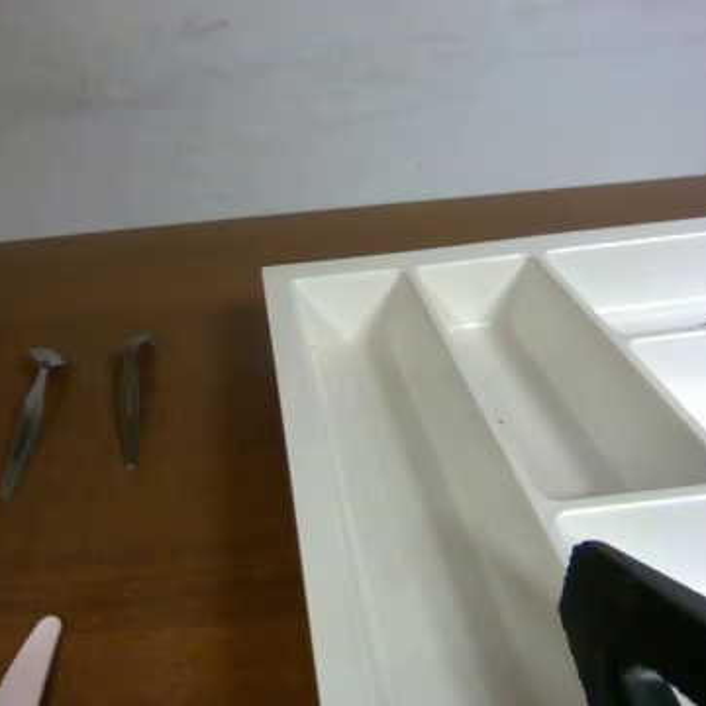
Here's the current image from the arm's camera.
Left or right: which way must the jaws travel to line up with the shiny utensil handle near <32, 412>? left
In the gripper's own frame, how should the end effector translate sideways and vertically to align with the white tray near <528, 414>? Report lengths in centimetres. right by 14.7 and down by 11.6
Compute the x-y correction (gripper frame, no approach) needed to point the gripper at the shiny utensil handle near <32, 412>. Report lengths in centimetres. left by 14.6 and down by 13.4
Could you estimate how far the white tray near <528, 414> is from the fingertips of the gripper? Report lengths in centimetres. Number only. 30.2
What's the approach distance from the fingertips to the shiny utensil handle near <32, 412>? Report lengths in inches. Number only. 10.5
